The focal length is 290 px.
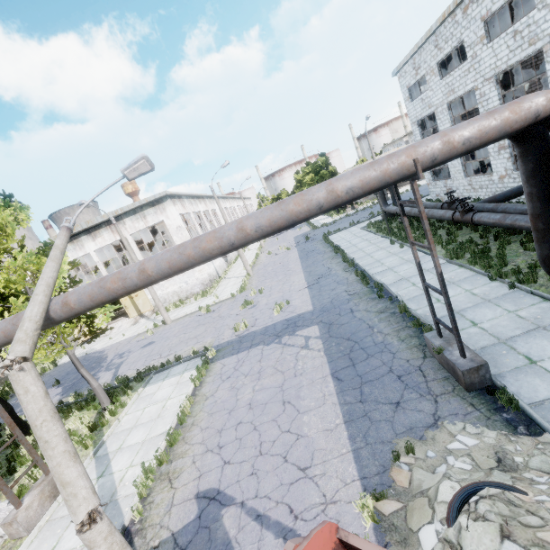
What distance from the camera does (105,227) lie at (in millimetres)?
27697

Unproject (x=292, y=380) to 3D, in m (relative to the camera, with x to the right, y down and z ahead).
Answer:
(0.56, 3.43, 9.40)

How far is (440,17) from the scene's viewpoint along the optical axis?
644 inches

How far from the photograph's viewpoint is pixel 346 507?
5190 millimetres

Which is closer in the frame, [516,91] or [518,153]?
[518,153]

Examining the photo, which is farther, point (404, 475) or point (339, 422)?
point (339, 422)

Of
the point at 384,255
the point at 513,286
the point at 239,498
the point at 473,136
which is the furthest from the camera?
the point at 384,255

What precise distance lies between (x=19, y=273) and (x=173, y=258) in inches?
365

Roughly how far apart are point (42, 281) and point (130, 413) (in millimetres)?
7787

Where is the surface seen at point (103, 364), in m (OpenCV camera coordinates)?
(-11.82, 6.13, 20.00)

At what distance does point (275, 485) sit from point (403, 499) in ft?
8.60

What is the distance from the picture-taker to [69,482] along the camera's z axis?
521 centimetres

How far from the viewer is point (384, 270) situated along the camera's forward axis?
49.4ft

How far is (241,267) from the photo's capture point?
3423 centimetres

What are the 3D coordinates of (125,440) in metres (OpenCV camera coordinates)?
(-5.18, 5.74, 10.08)

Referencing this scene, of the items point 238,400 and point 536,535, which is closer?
point 536,535

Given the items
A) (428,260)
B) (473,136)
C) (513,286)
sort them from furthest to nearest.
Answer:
(428,260), (513,286), (473,136)

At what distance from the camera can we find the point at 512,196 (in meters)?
14.9

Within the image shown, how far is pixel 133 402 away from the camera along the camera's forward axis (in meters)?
12.6

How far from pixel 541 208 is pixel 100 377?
70.0 ft

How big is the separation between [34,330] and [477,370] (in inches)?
356

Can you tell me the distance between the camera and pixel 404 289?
12.1 metres

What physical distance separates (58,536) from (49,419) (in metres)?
4.66
